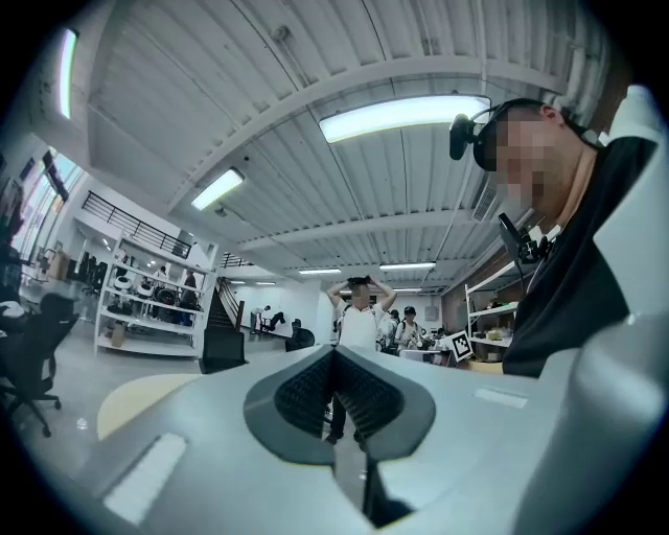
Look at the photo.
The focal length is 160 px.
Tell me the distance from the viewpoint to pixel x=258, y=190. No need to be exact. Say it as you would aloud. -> two hundred seven centimetres
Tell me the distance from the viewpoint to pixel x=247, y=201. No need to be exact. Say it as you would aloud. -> two hundred thirty centimetres
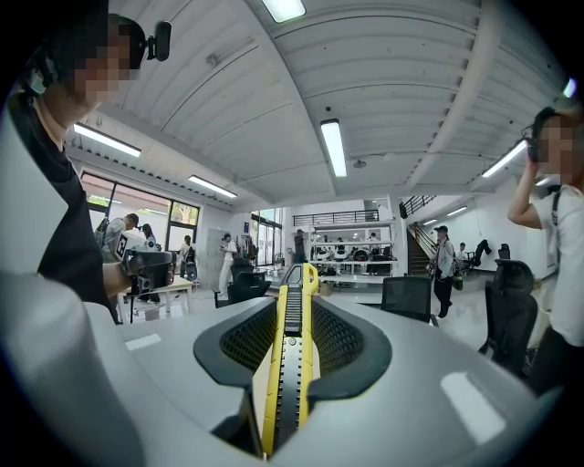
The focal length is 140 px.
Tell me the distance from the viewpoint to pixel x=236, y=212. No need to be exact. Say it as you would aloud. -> four hundred ninety-seven centimetres
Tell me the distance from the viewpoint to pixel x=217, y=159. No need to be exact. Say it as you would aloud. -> two hundred twenty-three centimetres
